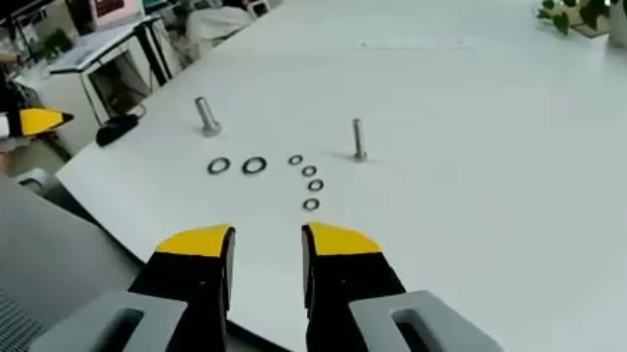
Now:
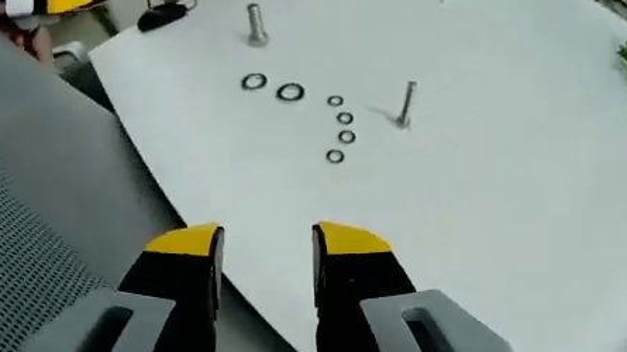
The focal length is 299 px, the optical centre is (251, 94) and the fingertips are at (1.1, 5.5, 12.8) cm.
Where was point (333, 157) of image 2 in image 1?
[309, 205]
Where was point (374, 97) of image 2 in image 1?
[328, 144]
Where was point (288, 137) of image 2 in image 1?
[262, 203]
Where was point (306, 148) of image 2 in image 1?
[282, 207]
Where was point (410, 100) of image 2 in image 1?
[360, 136]
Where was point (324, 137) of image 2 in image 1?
[295, 192]
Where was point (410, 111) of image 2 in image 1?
[364, 146]
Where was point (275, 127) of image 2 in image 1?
[249, 198]
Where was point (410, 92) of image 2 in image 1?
[357, 128]
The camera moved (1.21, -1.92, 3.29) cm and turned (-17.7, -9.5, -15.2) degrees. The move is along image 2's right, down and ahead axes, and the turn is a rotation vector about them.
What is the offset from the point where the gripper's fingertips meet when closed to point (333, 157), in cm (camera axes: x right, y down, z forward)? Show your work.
Match in image 1: (309, 205)
Lens distortion: too large to triangulate
Depth by eye ~ 29.6 cm
Right of the camera ~ 8.5 cm
Down from the camera ~ 6.5 cm
From the fingertips = (right, down, depth) - fingertips = (8.5, 6.5, 29.6) - (1.1, 5.5, 12.8) = (7.4, 1.0, 16.8) cm
Would the fingertips close on that exact spot? no
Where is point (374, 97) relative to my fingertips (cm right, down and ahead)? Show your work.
Match in image 1: (328, 144)
Lens distortion: too large to triangulate
Depth by eye ~ 34.8 cm
Right of the camera ~ 15.2 cm
Down from the camera ~ 0.4 cm
From the fingertips = (right, down, depth) - fingertips = (15.2, 0.4, 34.8) - (1.1, 5.5, 12.8) = (14.1, -5.1, 22.0) cm
Would the fingertips close on that exact spot? no
